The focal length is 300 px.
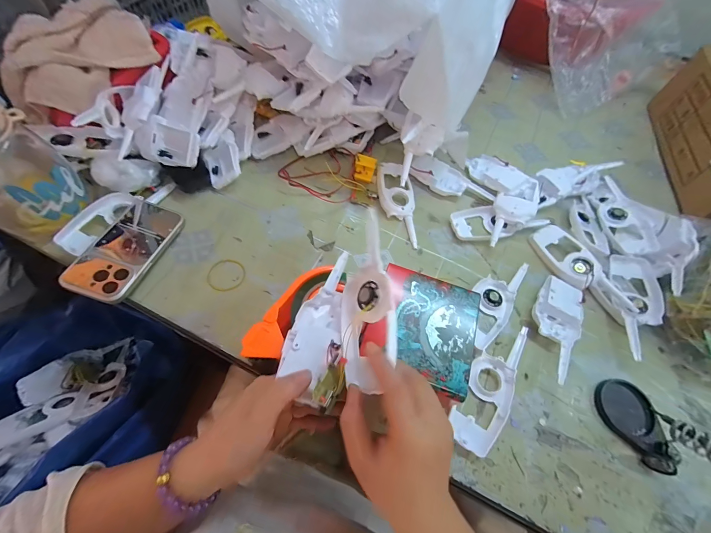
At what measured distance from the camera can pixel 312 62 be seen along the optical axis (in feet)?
1.39

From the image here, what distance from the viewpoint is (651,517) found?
0.32 meters

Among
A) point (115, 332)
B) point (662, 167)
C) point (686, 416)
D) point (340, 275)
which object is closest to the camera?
point (340, 275)

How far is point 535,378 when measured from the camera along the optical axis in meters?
0.38

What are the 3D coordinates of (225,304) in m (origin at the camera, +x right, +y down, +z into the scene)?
(-0.168, 0.049, 0.389)

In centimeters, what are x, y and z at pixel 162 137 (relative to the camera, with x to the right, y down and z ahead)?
(-28.7, -19.2, 44.6)

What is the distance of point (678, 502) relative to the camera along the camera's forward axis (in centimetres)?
33.0

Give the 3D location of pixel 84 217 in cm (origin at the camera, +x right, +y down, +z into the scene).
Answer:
(-36.4, -6.6, 40.3)

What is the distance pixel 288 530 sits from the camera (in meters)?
0.27

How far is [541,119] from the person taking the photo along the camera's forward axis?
0.67 metres

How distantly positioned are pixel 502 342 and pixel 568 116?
590 millimetres

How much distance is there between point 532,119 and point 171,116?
0.71 meters

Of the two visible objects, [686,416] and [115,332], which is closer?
[686,416]

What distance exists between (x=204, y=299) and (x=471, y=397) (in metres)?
0.36

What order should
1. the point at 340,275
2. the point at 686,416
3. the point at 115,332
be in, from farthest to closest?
the point at 115,332, the point at 686,416, the point at 340,275

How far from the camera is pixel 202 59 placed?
482 mm

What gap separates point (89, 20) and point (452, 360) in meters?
0.64

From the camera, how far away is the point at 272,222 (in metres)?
0.46

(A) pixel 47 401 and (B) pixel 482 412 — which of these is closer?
(B) pixel 482 412

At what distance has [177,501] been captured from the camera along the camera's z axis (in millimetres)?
232

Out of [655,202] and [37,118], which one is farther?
[655,202]

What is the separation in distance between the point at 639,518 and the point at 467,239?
0.37 metres

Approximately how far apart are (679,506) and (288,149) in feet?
2.28
